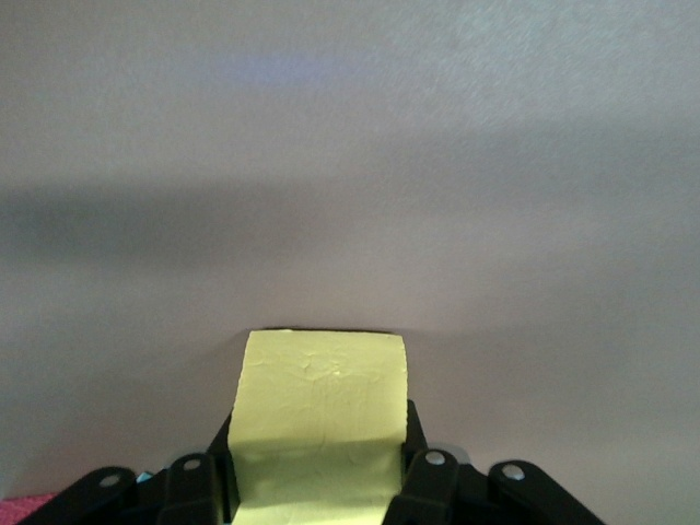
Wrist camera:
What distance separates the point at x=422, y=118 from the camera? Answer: Estimated at 157 millimetres.
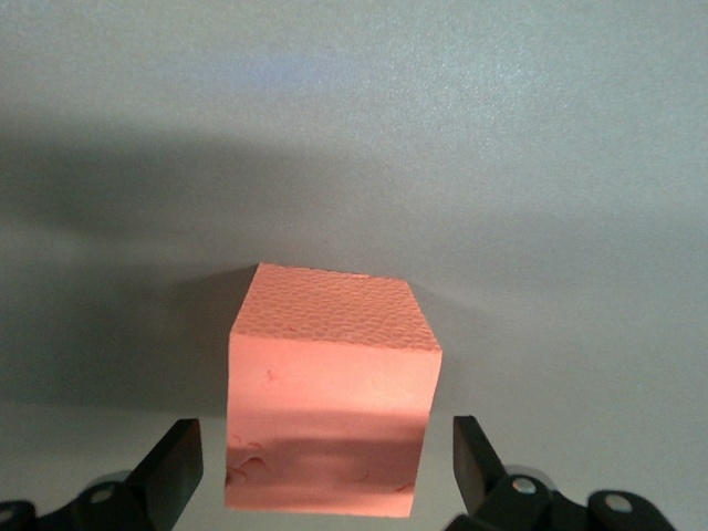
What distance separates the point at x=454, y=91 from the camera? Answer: Estimated at 153 millimetres.
